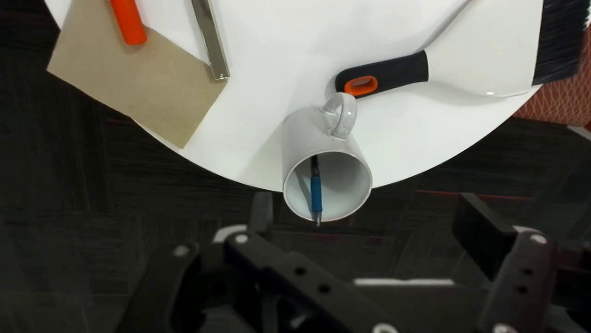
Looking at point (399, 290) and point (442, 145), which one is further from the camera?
point (442, 145)

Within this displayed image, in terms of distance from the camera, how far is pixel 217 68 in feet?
1.219

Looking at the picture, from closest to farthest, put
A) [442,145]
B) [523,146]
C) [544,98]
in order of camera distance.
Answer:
1. [442,145]
2. [544,98]
3. [523,146]

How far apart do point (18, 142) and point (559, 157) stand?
211.1cm

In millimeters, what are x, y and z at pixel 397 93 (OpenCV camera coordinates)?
(126, -94, 432)

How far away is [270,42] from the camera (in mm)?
375

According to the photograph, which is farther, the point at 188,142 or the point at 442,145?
the point at 442,145

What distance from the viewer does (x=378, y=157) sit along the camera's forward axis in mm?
484

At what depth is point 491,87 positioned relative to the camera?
424 millimetres

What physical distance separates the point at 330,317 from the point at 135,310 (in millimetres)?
48

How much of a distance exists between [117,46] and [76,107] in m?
0.923

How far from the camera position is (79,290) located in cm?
156.5

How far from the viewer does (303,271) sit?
91 mm

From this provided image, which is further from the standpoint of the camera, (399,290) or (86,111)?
(86,111)

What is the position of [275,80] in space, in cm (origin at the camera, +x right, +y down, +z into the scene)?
(-2.7, -10.3, 39.9)

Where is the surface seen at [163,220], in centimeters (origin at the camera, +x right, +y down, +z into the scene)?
(-56.0, 21.8, 140.1)

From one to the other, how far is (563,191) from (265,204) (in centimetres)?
190.9

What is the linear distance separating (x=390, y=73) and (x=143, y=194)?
1.188 meters

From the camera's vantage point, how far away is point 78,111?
111.9 cm

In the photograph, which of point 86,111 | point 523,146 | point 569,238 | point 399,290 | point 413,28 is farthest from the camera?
point 569,238

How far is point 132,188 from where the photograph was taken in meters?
1.300

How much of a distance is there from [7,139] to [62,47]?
108.0 centimetres

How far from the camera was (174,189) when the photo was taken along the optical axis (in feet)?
4.350
